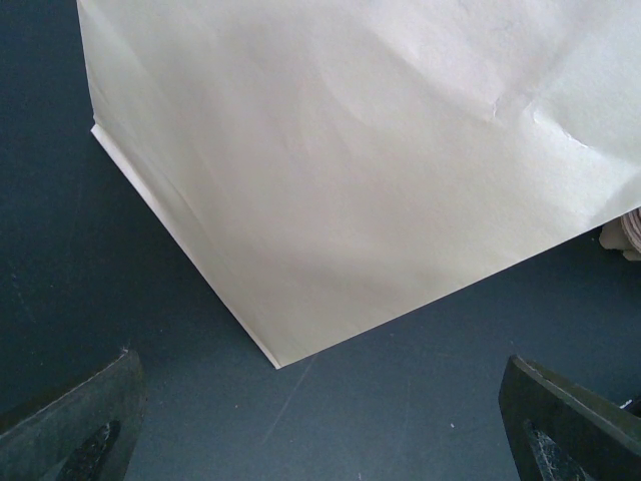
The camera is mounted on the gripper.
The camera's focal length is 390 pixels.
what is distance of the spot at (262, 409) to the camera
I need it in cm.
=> 25.4 cm
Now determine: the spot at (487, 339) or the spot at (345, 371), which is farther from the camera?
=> the spot at (487, 339)
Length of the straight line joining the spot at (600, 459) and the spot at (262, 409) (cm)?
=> 22.1 cm
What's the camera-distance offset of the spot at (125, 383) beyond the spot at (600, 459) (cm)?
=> 2.4 cm
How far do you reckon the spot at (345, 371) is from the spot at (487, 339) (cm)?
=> 14.6 cm
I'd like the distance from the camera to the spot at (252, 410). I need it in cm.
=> 25.1 cm
